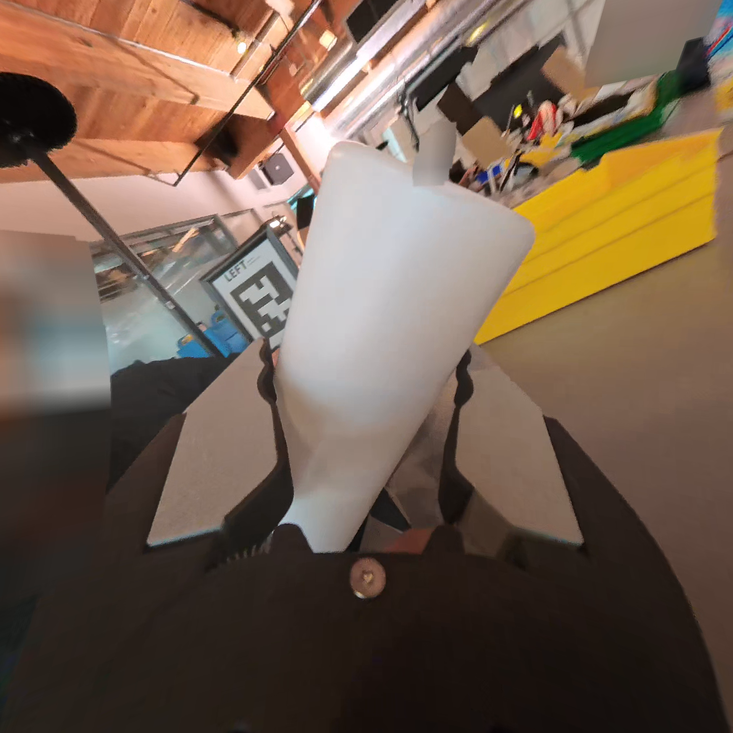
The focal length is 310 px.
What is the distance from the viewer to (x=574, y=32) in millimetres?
4618

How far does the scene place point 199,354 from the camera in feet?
6.546

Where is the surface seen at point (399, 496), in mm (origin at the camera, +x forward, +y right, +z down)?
(284, 30, 120)

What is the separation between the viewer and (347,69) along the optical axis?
3.712 meters

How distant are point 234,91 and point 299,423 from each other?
17.755ft

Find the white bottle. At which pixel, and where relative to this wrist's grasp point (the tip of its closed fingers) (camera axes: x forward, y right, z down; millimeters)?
(396, 297), offset (-65, 9, -6)

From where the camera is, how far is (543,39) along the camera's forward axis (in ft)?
15.494

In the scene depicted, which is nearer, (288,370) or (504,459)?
(504,459)

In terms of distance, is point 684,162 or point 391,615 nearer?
point 391,615

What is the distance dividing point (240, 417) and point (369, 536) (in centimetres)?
22.7

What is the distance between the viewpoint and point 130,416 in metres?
0.369

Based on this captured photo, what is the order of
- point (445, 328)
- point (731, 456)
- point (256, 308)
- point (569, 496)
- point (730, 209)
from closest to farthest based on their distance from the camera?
1. point (569, 496)
2. point (445, 328)
3. point (731, 456)
4. point (730, 209)
5. point (256, 308)

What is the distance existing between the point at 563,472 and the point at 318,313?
7.9cm

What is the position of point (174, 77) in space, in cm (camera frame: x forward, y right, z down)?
(316.0, -197.1, -296.8)

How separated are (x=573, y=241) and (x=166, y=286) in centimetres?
463.3

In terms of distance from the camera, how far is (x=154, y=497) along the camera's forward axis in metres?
0.066

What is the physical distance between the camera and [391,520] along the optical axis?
0.183m

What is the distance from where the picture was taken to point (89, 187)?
3.388m
